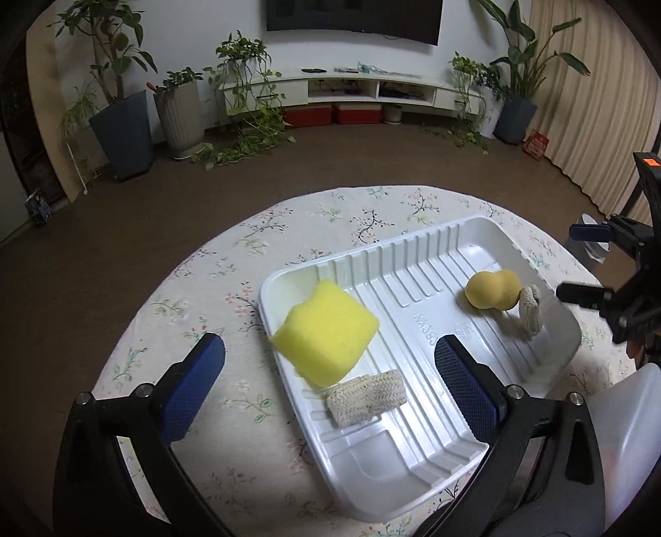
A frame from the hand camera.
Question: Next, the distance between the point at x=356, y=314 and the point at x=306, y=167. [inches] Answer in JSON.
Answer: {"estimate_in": 48.0}

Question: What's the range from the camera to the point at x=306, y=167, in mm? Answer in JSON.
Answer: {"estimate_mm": 1264}

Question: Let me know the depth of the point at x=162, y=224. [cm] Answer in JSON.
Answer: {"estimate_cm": 98.0}

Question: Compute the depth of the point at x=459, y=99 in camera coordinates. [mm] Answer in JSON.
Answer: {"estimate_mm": 1527}

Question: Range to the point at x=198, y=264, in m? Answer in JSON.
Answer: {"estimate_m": 0.239}

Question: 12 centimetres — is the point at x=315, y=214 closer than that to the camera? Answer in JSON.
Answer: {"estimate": false}

